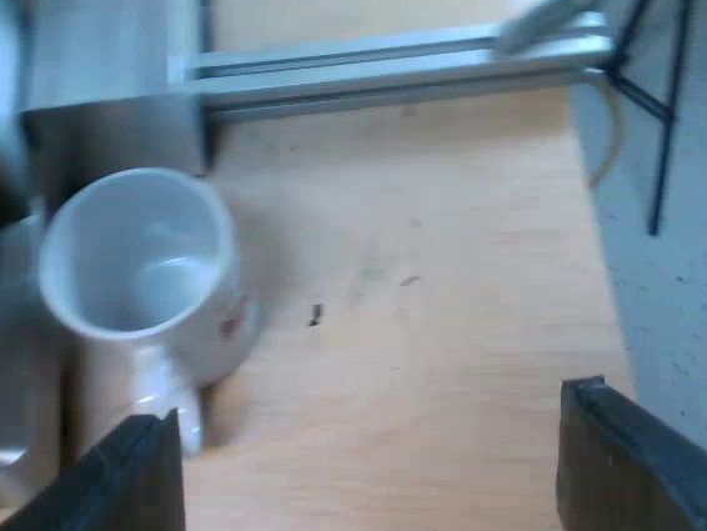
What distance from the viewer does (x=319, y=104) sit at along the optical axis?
471mm

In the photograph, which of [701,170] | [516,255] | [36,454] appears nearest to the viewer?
[36,454]

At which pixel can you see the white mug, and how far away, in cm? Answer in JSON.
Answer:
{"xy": [146, 266], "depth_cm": 40.6}

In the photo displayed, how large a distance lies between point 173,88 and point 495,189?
0.19 m

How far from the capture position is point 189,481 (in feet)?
1.27

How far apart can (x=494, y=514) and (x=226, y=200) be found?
230mm

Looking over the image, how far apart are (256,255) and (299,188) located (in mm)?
50

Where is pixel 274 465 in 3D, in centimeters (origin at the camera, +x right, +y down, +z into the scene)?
(-4.1, 10.3, 39.0)

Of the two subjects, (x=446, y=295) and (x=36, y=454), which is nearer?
(x=36, y=454)

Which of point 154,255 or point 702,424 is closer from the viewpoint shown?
point 154,255

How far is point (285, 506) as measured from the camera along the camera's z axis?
0.38 metres

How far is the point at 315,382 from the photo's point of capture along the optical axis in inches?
16.03

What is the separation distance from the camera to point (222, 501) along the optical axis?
38.3 centimetres

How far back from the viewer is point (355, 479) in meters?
0.39

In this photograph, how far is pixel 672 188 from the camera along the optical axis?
1288mm

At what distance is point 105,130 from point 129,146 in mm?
19

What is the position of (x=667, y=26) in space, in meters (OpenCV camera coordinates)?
(0.567, -0.431, 1.400)

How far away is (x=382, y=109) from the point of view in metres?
0.48
